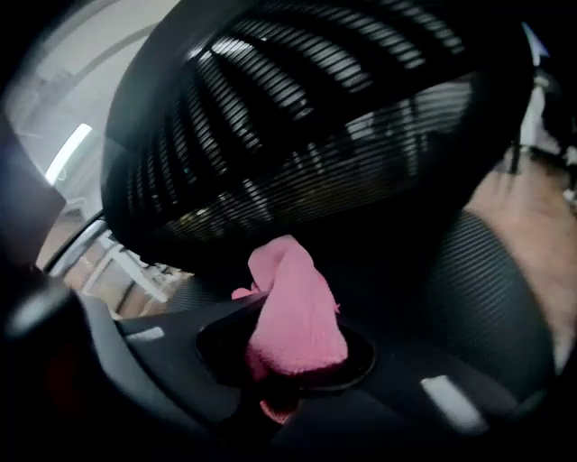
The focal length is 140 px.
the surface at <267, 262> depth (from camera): 11 cm
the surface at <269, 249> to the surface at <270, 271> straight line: 2 cm
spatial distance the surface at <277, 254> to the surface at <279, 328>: 6 cm
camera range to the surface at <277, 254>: 11 cm
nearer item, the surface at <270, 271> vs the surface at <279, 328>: the surface at <279, 328>
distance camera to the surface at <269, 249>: 12 cm
